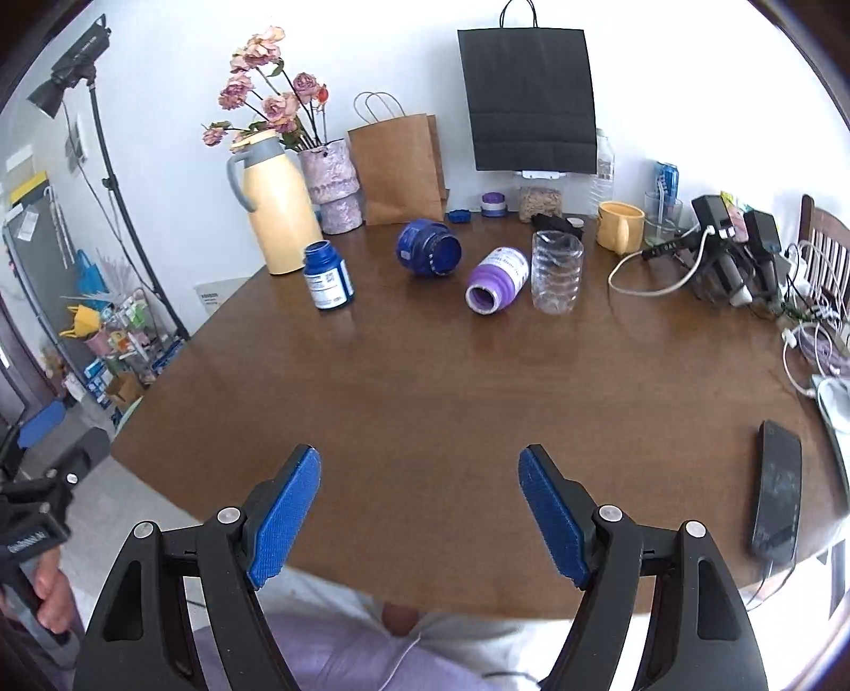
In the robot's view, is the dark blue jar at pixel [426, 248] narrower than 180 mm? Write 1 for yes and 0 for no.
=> 1
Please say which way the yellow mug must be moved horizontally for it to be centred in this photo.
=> Left.
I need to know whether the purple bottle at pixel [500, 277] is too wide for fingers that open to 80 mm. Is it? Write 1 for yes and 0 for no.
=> 0
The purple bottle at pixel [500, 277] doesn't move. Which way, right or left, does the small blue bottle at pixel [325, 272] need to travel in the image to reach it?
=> Right.
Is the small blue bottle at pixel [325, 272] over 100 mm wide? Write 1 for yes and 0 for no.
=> 0
